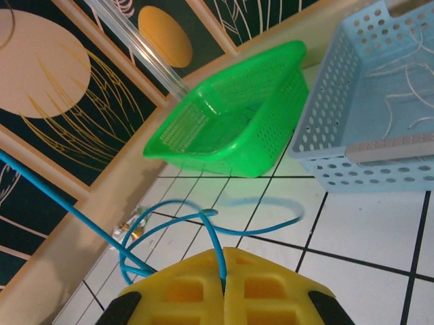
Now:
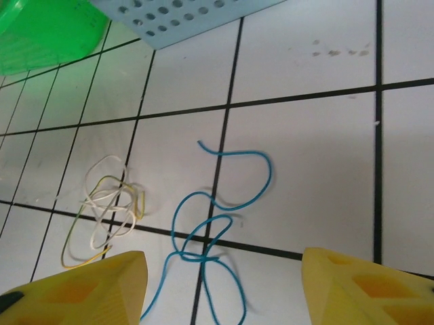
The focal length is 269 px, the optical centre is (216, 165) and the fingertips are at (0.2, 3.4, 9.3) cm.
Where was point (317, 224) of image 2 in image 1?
out of view
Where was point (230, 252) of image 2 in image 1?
out of view
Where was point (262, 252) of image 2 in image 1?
out of view
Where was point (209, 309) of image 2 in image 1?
out of view
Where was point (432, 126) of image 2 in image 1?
out of view
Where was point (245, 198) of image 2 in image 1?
out of view
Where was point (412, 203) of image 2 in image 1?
out of view
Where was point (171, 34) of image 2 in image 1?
[350, 187]
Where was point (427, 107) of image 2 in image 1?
out of view
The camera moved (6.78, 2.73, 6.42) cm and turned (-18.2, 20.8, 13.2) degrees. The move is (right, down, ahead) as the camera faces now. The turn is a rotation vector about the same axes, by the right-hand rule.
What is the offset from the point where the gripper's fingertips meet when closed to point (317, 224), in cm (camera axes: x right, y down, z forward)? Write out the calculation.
Same point in image 1: out of view, so can't triangulate
Depth by eye ≈ 14.9 cm
Right of the camera = (x - centre x) * depth / focal length = (317 - 216) * 14.9 / 269 = 5.6 cm
Down from the camera = (y - centre y) * depth / focal length = (224 - 165) * 14.9 / 269 = 3.3 cm
Offset = (right, down, depth) - fingertips = (5.6, 3.3, 14.9) - (0.2, 3.4, 9.3) = (5.4, -0.1, 5.6) cm
Would the fingertips close on that exact spot? no
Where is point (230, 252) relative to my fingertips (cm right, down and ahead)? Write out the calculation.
Same point in image 1: out of view, so can't triangulate
Depth by eye ≈ 17.0 cm
Right of the camera = (x - centre x) * depth / focal length = (230 - 216) * 17.0 / 269 = 0.9 cm
Down from the camera = (y - centre y) * depth / focal length = (252 - 165) * 17.0 / 269 = 5.5 cm
Offset = (right, down, depth) - fingertips = (0.9, 5.5, 17.0) - (0.2, 3.4, 9.3) = (0.7, 2.1, 7.7) cm
Would the fingertips close on that exact spot? no
